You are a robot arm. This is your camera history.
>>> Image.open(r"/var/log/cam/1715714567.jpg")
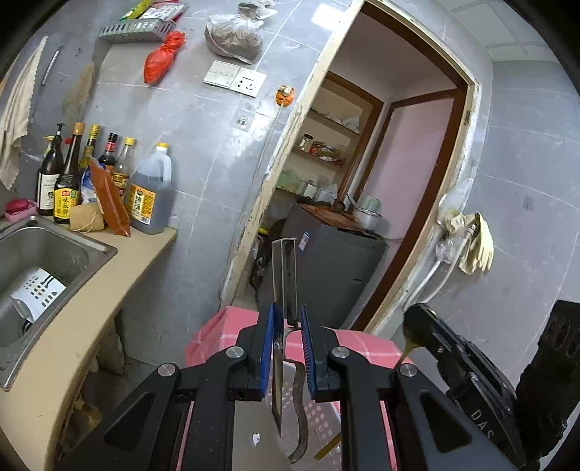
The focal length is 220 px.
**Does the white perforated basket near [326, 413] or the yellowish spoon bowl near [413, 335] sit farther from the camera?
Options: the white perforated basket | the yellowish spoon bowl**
the white perforated basket

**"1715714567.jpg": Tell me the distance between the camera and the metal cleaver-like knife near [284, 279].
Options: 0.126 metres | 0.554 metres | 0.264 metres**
0.126 metres

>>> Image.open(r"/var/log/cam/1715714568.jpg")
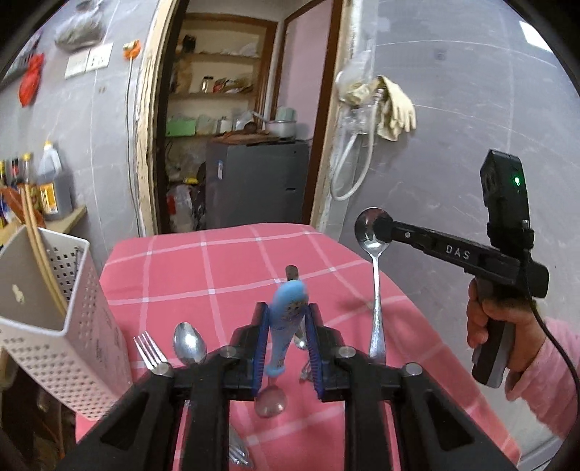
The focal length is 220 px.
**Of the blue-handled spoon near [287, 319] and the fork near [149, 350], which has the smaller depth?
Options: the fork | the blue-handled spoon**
the blue-handled spoon

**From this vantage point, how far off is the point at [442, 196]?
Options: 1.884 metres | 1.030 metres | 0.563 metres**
0.563 metres

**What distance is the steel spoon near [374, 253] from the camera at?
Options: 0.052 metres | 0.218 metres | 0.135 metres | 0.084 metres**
0.218 metres

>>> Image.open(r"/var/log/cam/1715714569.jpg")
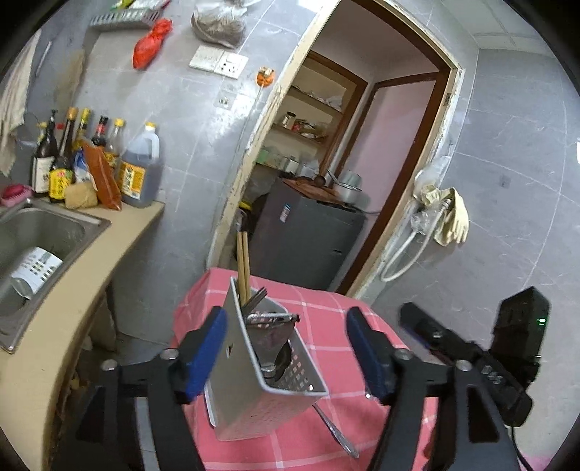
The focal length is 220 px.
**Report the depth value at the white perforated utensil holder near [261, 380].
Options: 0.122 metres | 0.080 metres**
0.122 metres

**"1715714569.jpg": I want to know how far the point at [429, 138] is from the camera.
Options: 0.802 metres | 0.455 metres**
0.802 metres

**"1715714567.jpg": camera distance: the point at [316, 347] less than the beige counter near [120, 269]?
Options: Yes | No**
Yes

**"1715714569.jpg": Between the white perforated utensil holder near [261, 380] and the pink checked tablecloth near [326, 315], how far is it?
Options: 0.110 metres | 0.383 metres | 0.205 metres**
0.383 metres

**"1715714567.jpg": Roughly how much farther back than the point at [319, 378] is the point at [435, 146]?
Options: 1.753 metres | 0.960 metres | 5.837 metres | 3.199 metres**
0.960 metres

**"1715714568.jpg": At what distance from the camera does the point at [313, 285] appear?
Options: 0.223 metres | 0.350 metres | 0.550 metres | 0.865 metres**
0.350 metres

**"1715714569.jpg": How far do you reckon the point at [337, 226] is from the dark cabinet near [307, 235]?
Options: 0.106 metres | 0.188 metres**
0.188 metres

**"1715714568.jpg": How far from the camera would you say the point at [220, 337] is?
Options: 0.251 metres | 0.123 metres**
0.251 metres

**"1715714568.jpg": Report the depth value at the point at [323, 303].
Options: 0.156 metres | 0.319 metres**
0.319 metres

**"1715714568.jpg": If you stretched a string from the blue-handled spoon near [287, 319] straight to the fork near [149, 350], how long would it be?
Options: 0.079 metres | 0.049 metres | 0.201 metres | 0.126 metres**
0.201 metres

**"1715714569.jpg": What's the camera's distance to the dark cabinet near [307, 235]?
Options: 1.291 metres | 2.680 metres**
1.291 metres

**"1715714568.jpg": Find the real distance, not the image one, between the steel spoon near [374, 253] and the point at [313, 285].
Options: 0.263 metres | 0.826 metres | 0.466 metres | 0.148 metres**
0.148 metres

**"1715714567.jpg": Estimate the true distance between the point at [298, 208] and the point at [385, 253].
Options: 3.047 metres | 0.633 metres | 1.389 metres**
0.633 metres

